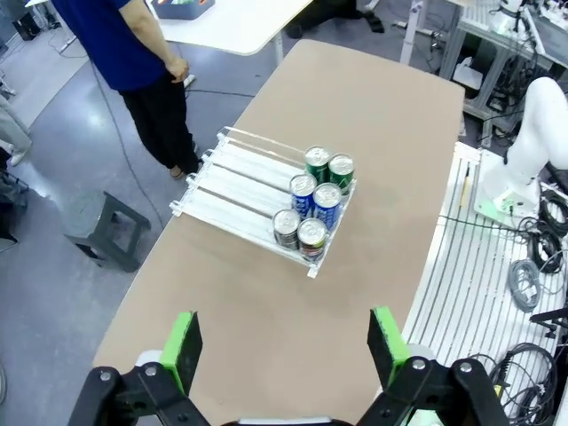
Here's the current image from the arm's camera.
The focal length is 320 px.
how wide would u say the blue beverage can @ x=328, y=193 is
I'd put it at 4.7 centimeters.

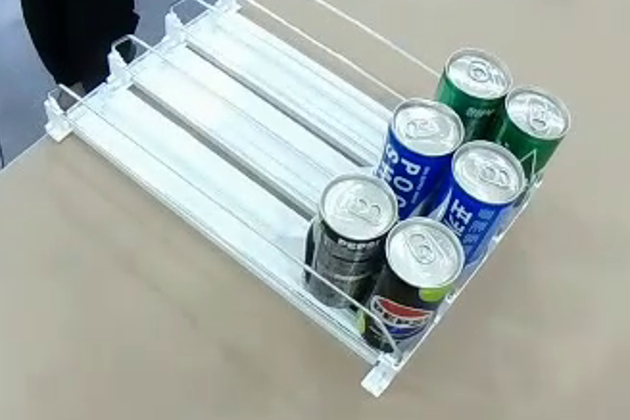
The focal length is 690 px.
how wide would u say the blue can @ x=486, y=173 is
I'd put it at 4.2 centimeters.

